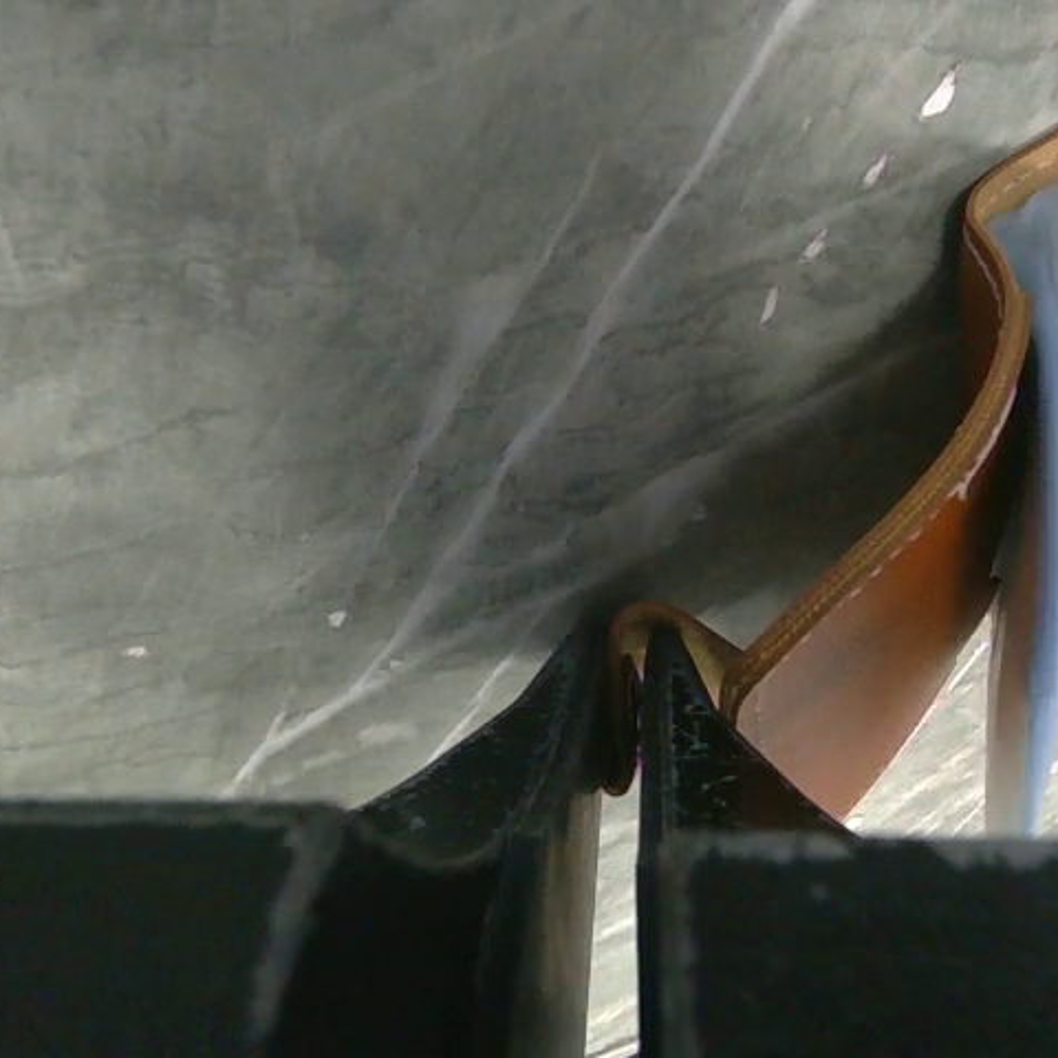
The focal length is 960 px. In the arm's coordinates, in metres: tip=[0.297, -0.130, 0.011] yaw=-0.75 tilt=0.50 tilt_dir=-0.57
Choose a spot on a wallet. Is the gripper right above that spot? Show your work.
Wallet: pixel (825, 693)
Spot straight below the gripper: (618, 626)
Offset right in the picture ≈ 0.016 m
Offset up in the picture ≈ 0.012 m, ignoring height (the point only appears below the landing spot because of the viewpoint)
Picture right, in the arm's axes = (cos(yaw), sin(yaw)) = (cos(-0.75), sin(-0.75)) = (0.732, -0.682)
Picture up, in the arm's axes = (-sin(yaw), cos(yaw)) = (0.682, 0.732)
Move = offset right × picture right + offset up × picture up = 0.016 × (0.732, -0.682) + 0.012 × (0.682, 0.732) = (0.020, -0.002) m
Target = tip + move = (0.297, -0.130) + (0.020, -0.002) = (0.317, -0.132) m
Length of the move = √(0.020² + (-0.002)²) = 0.02010 m
Lined up (within 0.02 m)? 0.02010 ≥ 0.02, so no
